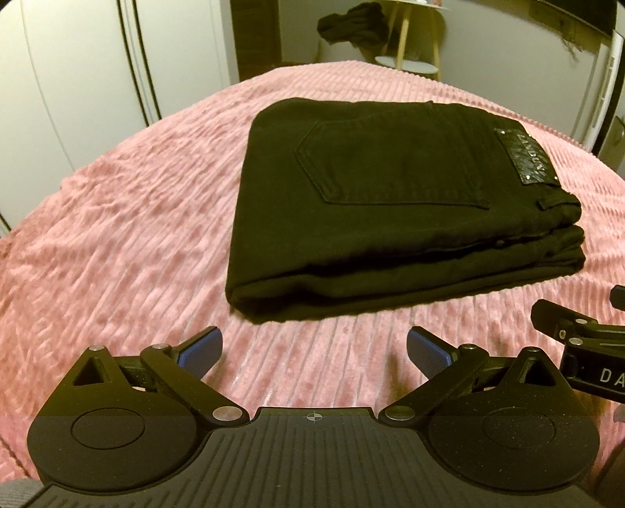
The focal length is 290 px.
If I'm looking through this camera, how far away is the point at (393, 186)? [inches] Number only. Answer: 9.0
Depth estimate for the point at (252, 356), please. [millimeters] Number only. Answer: 181
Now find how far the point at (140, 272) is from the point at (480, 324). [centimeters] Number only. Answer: 27.5
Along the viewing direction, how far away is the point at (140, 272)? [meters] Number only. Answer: 0.225
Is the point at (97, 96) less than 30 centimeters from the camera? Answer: no
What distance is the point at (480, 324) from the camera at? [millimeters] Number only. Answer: 189
